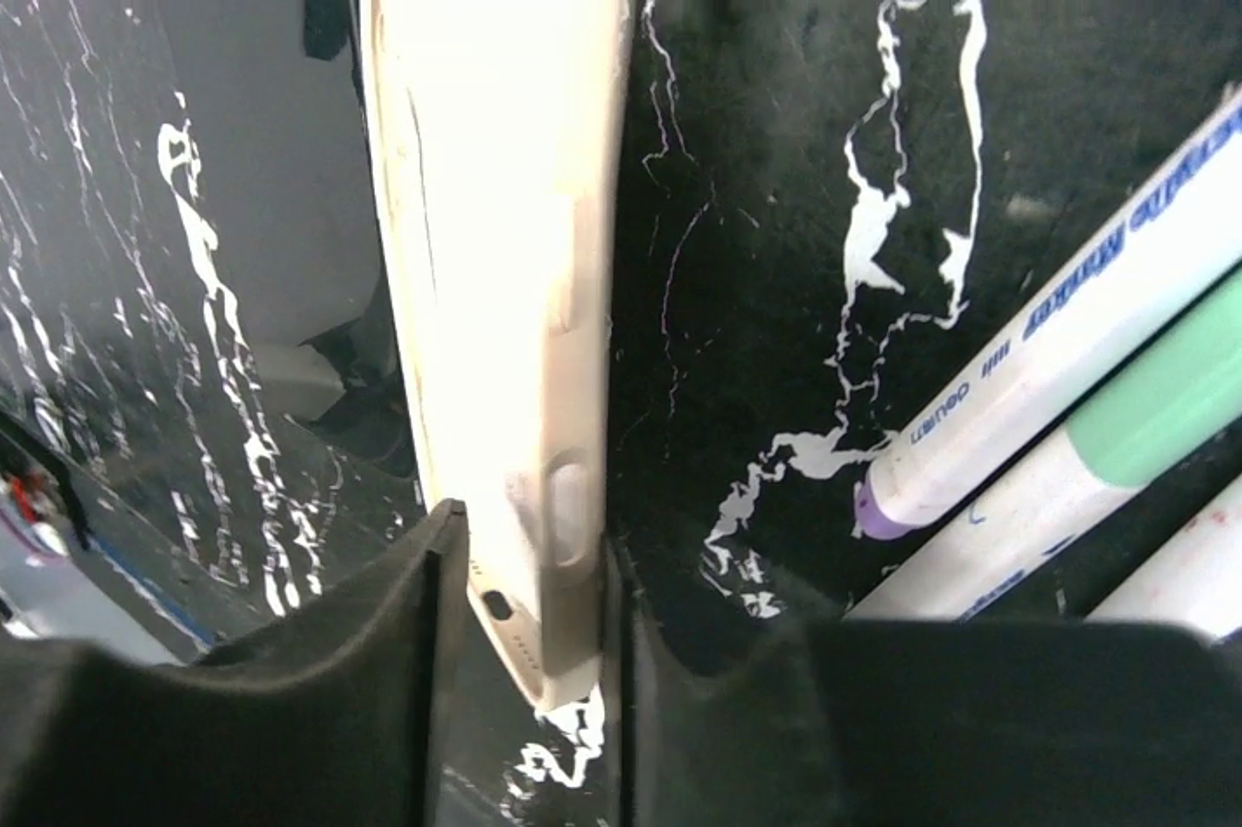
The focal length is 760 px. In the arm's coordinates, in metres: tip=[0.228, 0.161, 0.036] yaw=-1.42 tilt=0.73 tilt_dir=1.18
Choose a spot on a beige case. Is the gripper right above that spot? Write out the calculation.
Beige case: pixel (495, 73)
Spot straight below the gripper: (531, 514)
Gap right in the image ≈ 0.004 m
Gap up in the image ≈ 0.080 m
Image right, in the arm's axes = (cos(yaw), sin(yaw)) = (cos(-1.42), sin(-1.42)) = (0.150, -0.989)
Image up, in the arm's axes = (-sin(yaw), cos(yaw)) = (0.989, 0.150)
Move = gap right × image right + gap up × image up = 0.004 × (0.150, -0.989) + 0.080 × (0.989, 0.150) = (0.080, 0.008) m
Target = tip + move = (0.228, 0.161) + (0.080, 0.008) = (0.308, 0.169) m
Distance to move = √(0.080² + 0.008²) = 0.080 m
Lined up (within 0.02 m)? 0.080 ≥ 0.02, so no
